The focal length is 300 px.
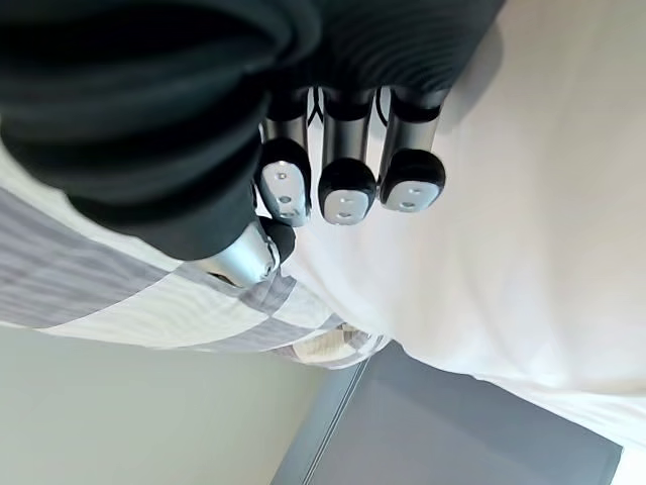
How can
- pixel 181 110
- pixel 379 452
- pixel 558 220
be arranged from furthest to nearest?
pixel 379 452
pixel 558 220
pixel 181 110

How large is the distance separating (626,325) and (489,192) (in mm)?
102

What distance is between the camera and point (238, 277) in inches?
4.80

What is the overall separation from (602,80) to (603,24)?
19mm

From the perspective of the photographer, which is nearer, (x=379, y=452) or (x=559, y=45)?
(x=559, y=45)

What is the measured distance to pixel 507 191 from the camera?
16.0 cm

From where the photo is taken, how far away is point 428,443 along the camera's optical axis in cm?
119.1

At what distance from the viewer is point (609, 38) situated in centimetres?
10.7

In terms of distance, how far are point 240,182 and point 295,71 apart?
1.11 inches

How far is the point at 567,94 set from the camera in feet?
0.405

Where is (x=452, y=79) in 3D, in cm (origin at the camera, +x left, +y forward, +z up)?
(-3.9, 8.5, 4.9)

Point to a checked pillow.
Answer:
[101, 293]

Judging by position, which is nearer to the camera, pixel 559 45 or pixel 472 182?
pixel 559 45

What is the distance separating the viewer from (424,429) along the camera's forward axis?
4.001 feet

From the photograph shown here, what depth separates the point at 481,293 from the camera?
0.207 meters

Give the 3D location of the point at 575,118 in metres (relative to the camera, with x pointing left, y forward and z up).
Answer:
(-0.110, 0.127, 0.057)

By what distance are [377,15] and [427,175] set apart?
2.29 inches

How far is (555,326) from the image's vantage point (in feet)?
0.619
